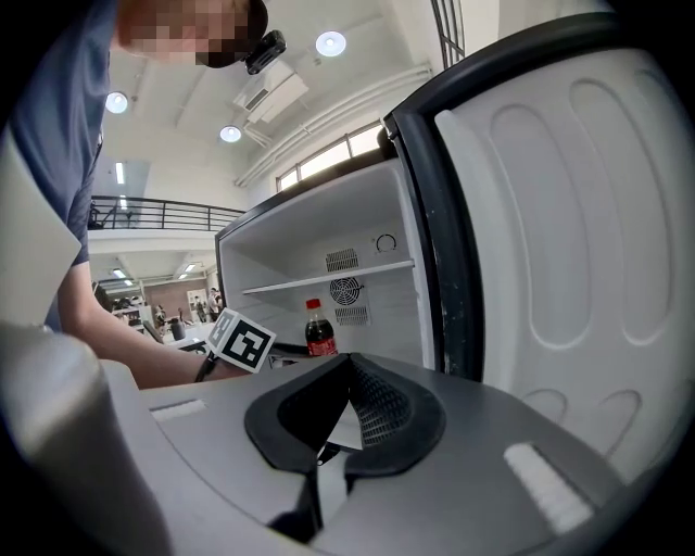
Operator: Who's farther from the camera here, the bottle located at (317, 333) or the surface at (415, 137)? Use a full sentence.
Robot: Comparing the surface at (415, 137) and the bottle located at (317, 333), the more distant object is the bottle located at (317, 333).
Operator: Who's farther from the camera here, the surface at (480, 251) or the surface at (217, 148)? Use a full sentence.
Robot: Comparing the surface at (217, 148) and the surface at (480, 251), the more distant object is the surface at (217, 148).
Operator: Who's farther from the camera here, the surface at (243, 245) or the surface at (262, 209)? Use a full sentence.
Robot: Comparing the surface at (262, 209) and the surface at (243, 245), the more distant object is the surface at (243, 245).
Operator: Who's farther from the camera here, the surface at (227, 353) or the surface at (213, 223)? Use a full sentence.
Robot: Comparing the surface at (213, 223) and the surface at (227, 353), the more distant object is the surface at (213, 223).
